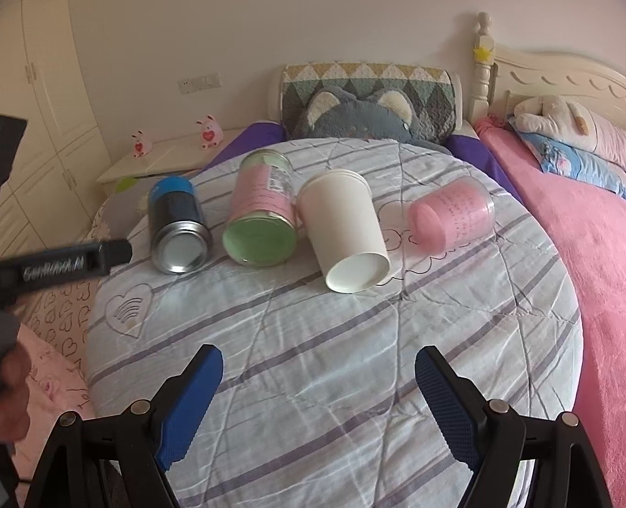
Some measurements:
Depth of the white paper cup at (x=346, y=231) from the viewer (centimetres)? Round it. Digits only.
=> 22
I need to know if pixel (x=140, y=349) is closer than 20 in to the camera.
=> yes
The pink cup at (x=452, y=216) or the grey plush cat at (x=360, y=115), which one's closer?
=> pink cup
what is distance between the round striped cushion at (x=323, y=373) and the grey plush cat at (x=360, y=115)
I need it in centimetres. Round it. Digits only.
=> 88
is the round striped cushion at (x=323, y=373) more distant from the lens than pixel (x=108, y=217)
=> no
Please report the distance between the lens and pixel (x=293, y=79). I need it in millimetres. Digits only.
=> 973
